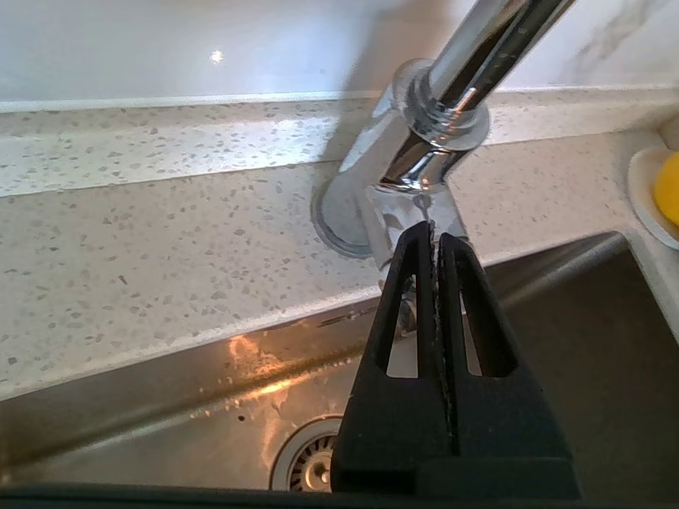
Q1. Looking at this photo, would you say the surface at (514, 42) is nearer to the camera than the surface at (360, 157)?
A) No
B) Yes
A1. B

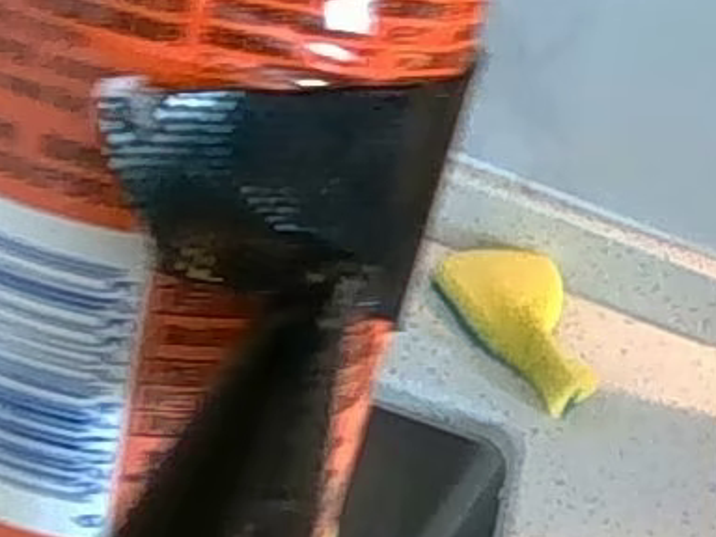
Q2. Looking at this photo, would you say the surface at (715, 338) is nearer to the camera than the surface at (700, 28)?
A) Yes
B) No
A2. B

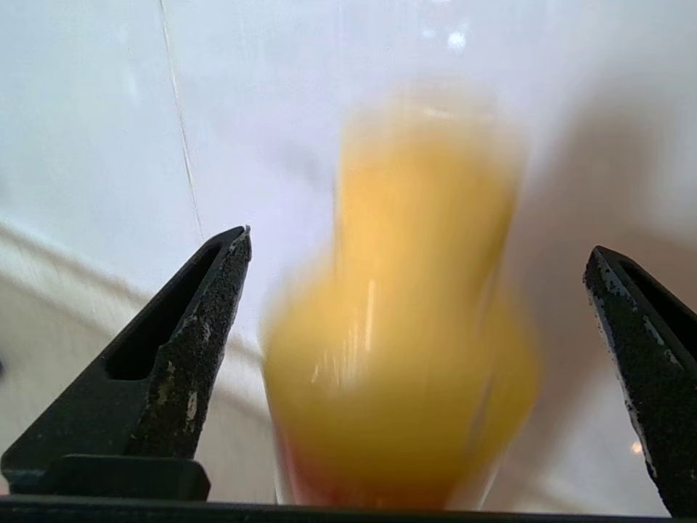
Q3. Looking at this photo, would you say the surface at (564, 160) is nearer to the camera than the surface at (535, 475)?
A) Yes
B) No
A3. A

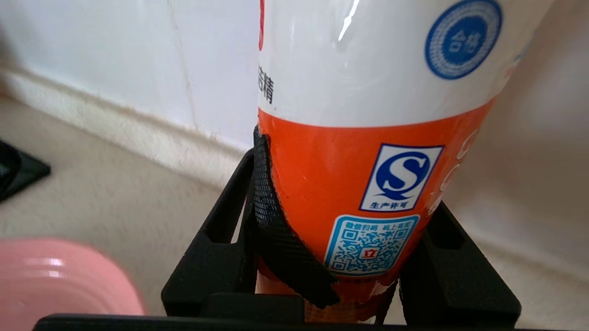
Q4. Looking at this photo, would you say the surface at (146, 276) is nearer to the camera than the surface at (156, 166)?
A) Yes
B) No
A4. A

